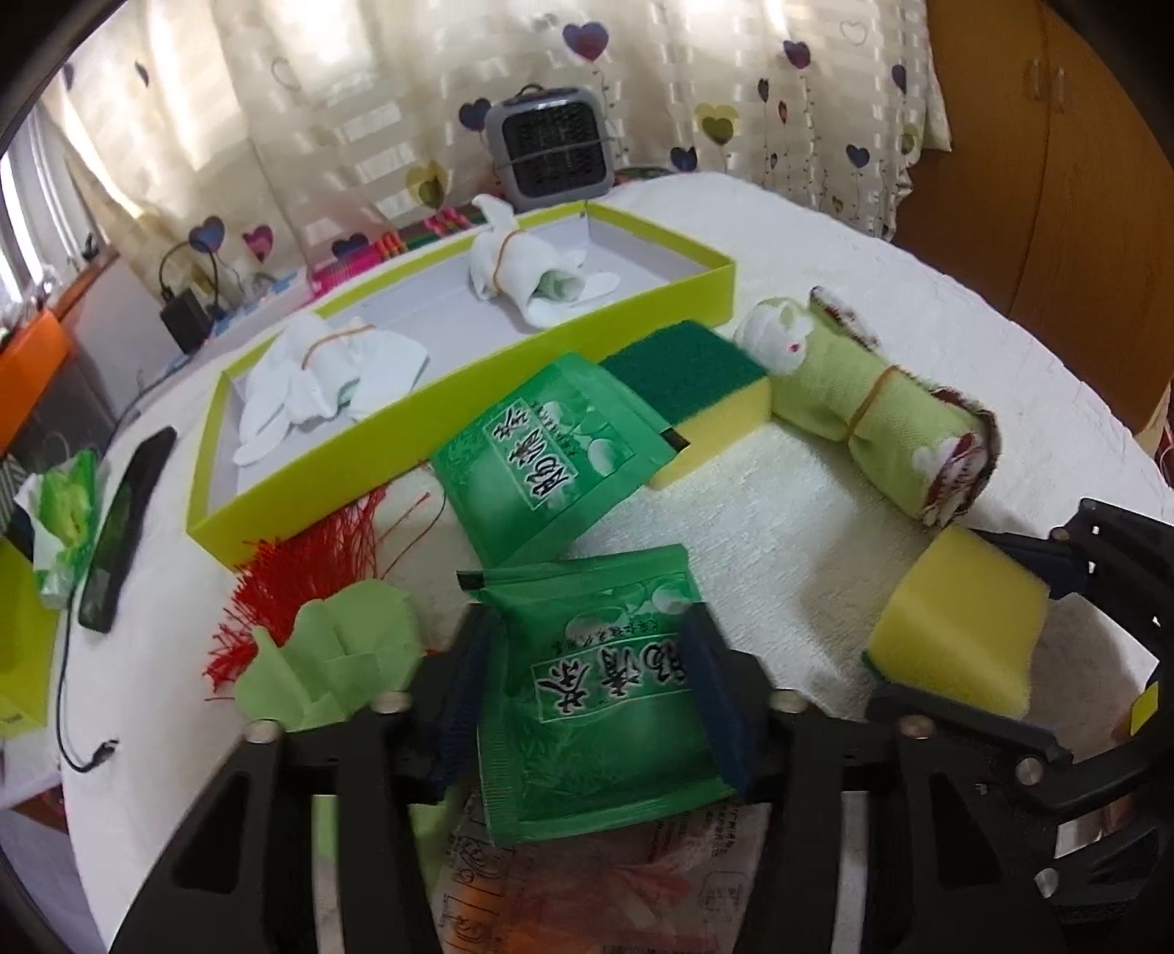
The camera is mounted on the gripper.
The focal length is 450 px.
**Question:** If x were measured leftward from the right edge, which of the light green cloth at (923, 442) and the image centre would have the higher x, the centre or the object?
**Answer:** the centre

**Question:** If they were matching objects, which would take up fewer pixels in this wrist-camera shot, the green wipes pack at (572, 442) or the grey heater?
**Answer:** the grey heater

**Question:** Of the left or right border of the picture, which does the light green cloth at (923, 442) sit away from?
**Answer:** left

